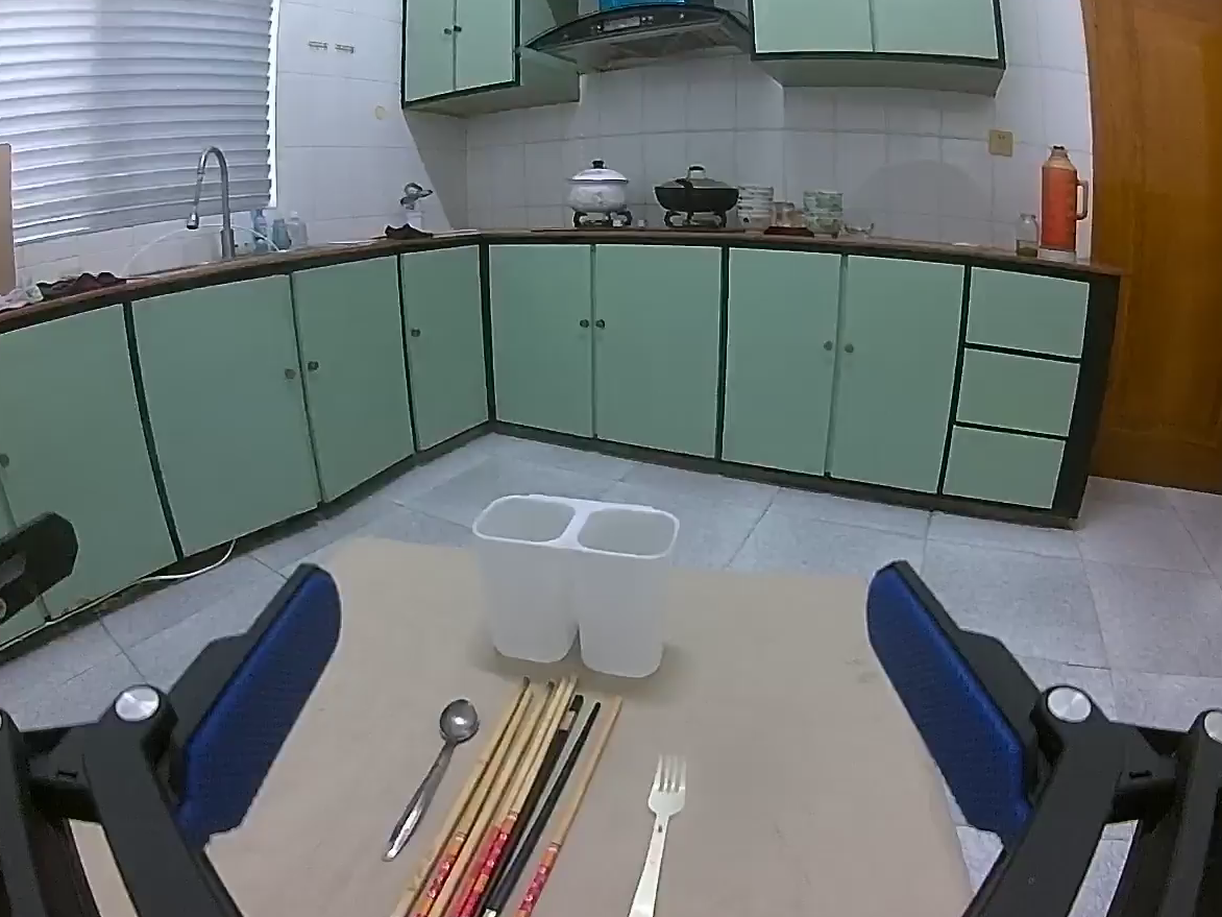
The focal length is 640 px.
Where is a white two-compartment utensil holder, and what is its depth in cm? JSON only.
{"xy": [577, 584], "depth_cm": 46.1}
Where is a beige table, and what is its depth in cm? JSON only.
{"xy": [770, 754], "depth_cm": 38.4}
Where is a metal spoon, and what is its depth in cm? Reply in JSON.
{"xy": [436, 770], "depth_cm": 37.1}
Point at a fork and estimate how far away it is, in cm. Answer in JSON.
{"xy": [657, 848], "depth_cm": 31.3}
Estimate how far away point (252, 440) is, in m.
1.542
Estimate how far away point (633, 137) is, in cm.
247.1
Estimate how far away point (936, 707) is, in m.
0.086
